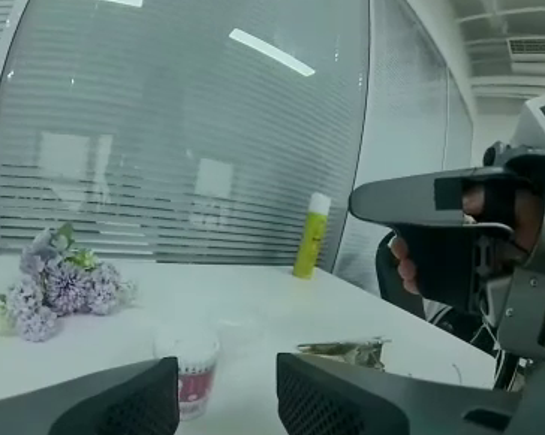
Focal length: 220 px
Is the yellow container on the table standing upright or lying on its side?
The yellow container is standing upright.
what depth is the spot at pixel (337, 236) at
Round it.
88 cm
The spot at (193, 374) vs the crumpled packet at (348, 355): is the first one nearer the camera? Yes or no?
Yes
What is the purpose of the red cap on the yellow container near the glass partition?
The cap on the yellow container is white, not red.
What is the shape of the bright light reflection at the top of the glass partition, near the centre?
The reflection is a long, narrow strip.
If I drew a straight line from the spot at pixel (337, 236) to the crumpled packet at (348, 355), how long would it be? Round it.
63 cm
